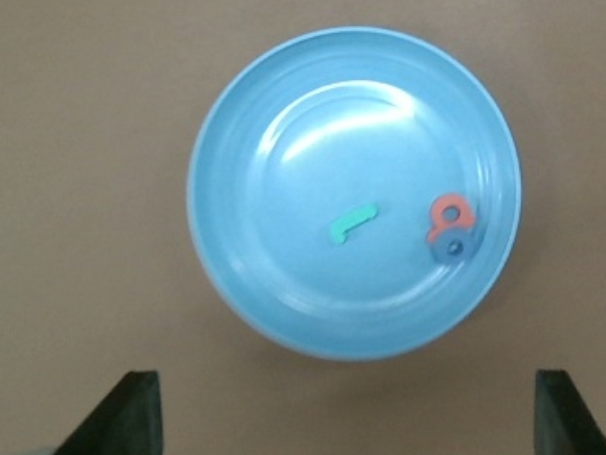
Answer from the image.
blue plate visible	1
